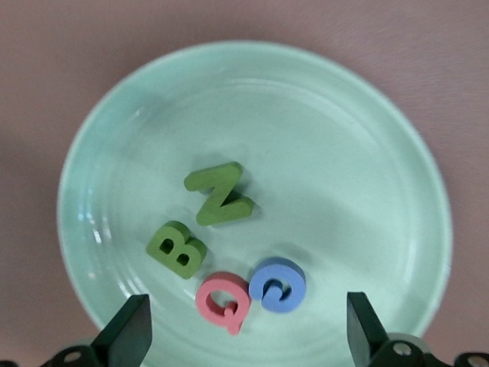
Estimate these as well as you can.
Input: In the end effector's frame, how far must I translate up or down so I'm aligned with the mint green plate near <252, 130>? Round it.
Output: up 0.08 m
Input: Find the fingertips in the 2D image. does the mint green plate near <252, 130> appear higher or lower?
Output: higher
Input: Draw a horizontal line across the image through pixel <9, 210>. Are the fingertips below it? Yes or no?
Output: yes
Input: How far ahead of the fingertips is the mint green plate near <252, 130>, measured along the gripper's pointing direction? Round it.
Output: 0.03 m
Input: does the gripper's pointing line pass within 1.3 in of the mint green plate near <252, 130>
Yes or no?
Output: no
